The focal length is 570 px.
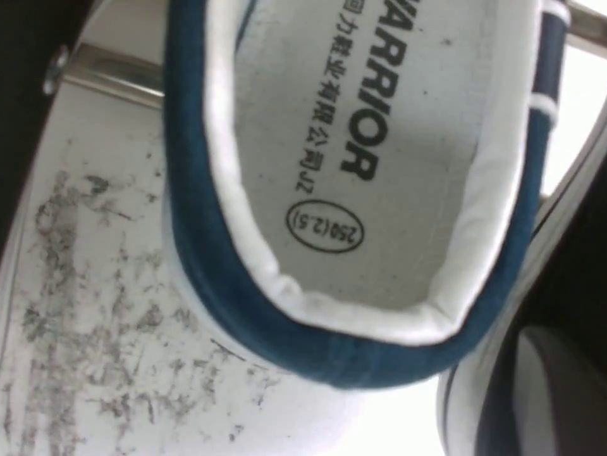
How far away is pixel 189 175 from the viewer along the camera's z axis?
73 millimetres

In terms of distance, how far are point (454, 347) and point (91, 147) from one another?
0.175m

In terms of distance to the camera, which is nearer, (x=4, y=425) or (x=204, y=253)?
(x=204, y=253)

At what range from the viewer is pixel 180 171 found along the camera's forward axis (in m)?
0.074

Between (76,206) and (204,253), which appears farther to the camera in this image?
(76,206)

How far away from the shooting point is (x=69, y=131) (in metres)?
0.212

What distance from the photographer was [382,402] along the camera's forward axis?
21.7 cm

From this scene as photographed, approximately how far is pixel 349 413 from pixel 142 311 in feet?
0.278

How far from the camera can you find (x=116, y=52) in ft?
0.718

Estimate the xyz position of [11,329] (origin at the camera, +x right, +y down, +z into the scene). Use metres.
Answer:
(-0.098, 0.034, 0.199)

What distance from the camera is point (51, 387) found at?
7.83 inches

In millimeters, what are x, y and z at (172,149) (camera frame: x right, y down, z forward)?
(-17, -10, 75)

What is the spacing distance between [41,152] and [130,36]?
0.054 meters

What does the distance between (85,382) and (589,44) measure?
24.7 cm

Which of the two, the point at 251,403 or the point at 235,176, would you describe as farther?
the point at 251,403

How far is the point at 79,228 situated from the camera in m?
0.208

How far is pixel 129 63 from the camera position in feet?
0.719

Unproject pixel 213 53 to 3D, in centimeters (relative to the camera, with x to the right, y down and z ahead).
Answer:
(-1.2, -2.3, 7.9)

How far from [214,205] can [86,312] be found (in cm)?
15.0

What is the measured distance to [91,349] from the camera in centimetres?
20.3
